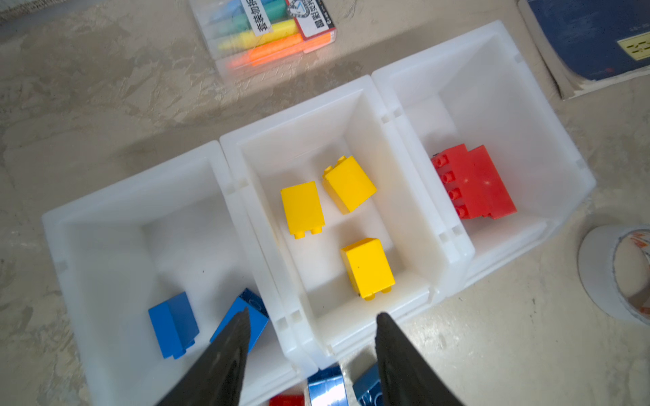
Horizontal centring requires the blue lego seen at x=172, y=316 to move toward the right.
Left/right direction to push the yellow lego seen at x=364, y=257 to the blue lego seen at x=172, y=316: left.
As viewed by the camera, the gripper fingers sit, relative to the small blue brick seen at x=366, y=388, on the left.
In the frame, the blue lego seen at x=172, y=316 relative to the yellow brick seen at x=301, y=202 is on the left.
